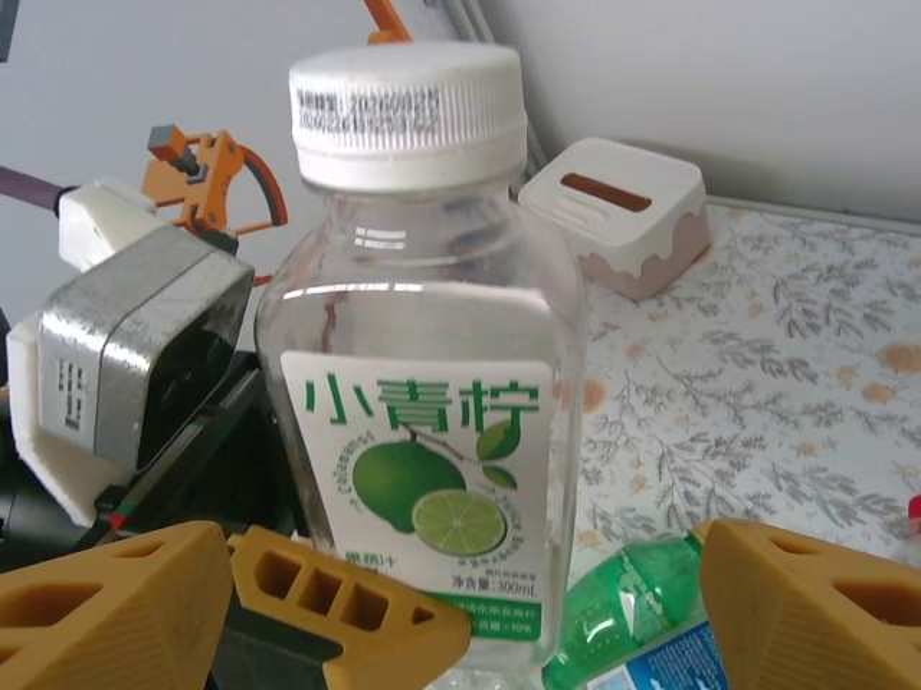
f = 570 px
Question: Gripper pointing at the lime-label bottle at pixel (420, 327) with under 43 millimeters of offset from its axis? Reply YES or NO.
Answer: YES

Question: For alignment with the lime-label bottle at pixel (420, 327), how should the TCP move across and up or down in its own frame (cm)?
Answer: Move 0.8 centimeters to the left and 3.0 centimeters up.

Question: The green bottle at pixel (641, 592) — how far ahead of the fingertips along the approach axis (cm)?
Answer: 19.3 centimeters more.

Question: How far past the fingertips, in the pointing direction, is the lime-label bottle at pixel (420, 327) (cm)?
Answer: That'd be 2.3 centimeters.

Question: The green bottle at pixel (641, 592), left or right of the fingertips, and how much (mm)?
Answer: Around 118 millimeters to the right.

